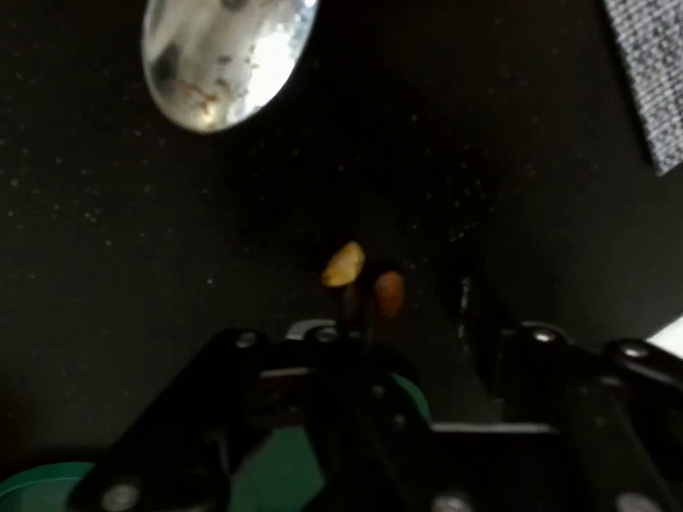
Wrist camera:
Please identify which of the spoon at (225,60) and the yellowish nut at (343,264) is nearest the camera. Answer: The spoon.
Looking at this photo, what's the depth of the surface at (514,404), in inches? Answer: 5.4 inches.
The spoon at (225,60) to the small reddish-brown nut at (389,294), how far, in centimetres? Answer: 8.7 centimetres.
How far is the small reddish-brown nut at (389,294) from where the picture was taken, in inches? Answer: 6.4 inches.
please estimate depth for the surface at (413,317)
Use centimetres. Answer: 17.3 centimetres.
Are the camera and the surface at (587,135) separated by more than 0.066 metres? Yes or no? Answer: Yes.
